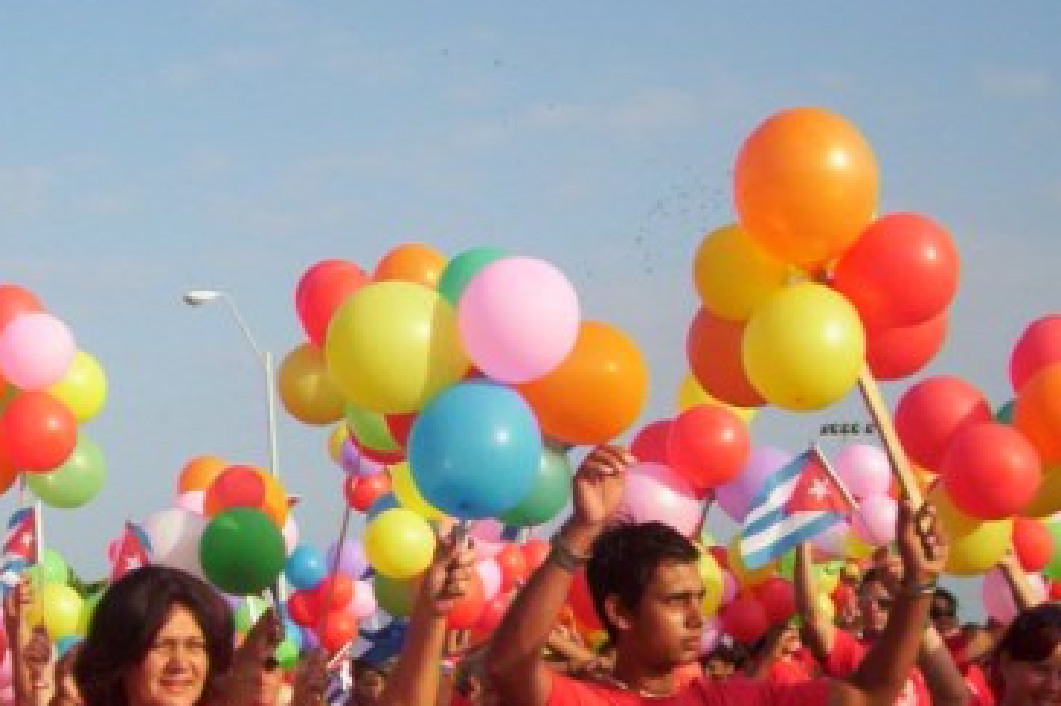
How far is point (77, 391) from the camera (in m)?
9.727
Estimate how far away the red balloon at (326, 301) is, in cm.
878.1
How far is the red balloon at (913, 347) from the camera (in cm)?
715.6
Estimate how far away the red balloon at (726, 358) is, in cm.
743.4
